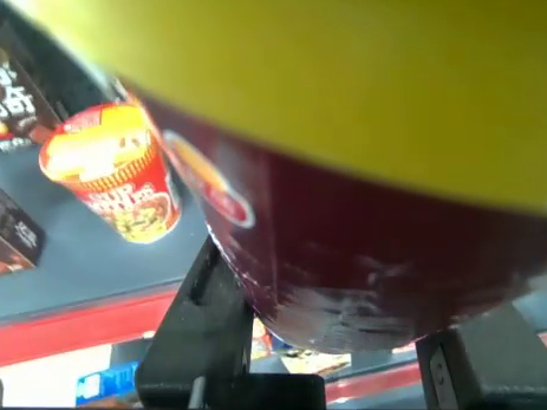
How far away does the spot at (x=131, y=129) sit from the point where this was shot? The estimated depth of the spot at (x=131, y=129) from the camera is 30.1 centimetres.
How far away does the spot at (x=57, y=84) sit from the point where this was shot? The estimated depth of the spot at (x=57, y=84) from the camera is 47.8 centimetres.
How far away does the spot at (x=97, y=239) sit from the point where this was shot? The estimated depth of the spot at (x=97, y=239) from the camera is 37.8 centimetres.
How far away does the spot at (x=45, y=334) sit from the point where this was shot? The estimated depth of the spot at (x=45, y=334) from the camera is 33.7 centimetres.
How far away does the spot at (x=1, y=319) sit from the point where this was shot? The estimated depth of the spot at (x=1, y=319) from the camera is 33.6 centimetres.
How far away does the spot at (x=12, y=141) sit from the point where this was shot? The estimated depth of the spot at (x=12, y=141) from the camera is 48.7 centimetres.
